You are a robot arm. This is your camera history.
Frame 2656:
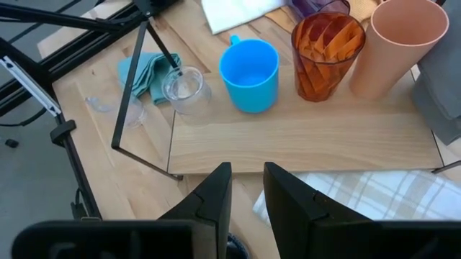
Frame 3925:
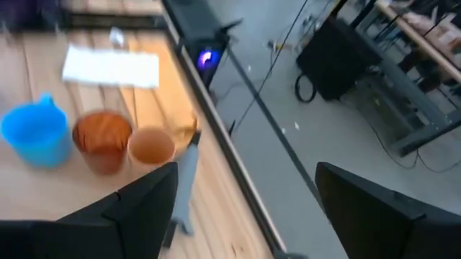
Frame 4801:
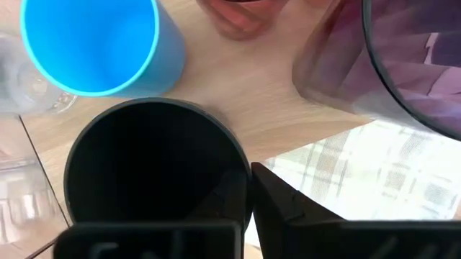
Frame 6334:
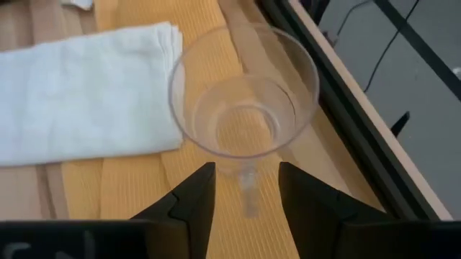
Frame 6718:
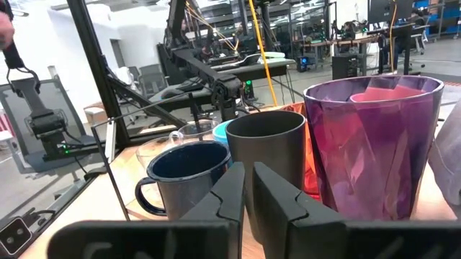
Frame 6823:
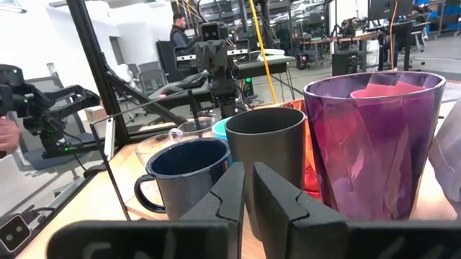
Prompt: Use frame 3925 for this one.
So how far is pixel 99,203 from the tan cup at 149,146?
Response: 0.365 metres.

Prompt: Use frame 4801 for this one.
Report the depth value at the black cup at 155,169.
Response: 0.147 metres.

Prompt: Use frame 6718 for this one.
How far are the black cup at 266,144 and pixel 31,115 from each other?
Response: 0.821 metres.

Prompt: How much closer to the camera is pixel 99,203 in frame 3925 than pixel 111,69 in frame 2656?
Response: 0.511 metres.

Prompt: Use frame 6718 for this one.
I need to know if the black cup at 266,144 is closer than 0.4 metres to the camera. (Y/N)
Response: Y.

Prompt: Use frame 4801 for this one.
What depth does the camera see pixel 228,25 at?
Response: 0.178 metres.

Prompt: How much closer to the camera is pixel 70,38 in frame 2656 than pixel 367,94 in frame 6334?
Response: 0.444 metres.

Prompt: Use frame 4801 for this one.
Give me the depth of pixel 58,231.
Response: 0.303 metres.

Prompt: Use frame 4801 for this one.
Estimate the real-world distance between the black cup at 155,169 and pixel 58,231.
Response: 0.258 metres.

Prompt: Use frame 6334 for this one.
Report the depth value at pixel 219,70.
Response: 0.197 metres.

